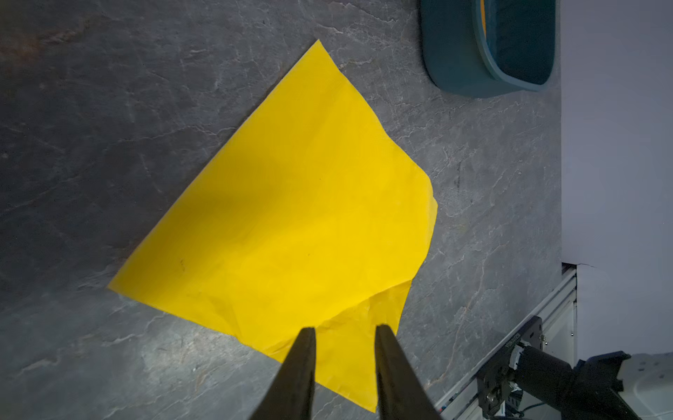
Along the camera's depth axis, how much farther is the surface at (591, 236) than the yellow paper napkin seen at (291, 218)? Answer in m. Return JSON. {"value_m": 0.328}
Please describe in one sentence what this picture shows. A partly folded yellow sheet, resembling a napkin, lies on a dark grey, marble-patterned surface in front of two black gripper fingers, with a teal container near the top edge.
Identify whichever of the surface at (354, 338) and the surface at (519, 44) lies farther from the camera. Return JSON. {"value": "surface at (519, 44)"}
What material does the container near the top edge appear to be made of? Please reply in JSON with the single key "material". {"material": "plastic"}
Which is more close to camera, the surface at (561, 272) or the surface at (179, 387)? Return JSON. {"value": "surface at (179, 387)"}
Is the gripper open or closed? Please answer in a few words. The gripper is open.
